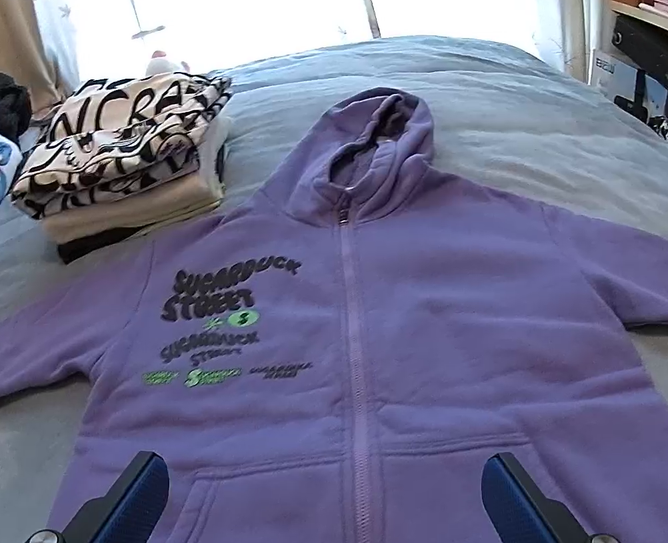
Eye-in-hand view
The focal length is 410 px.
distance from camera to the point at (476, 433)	24.9 centimeters.
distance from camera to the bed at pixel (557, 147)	59.1 centimeters.
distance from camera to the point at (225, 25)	119.0 centimeters.
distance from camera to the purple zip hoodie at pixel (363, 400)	28.6 centimeters.
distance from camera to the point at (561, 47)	107.1 centimeters.
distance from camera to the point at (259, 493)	22.7 centimeters.
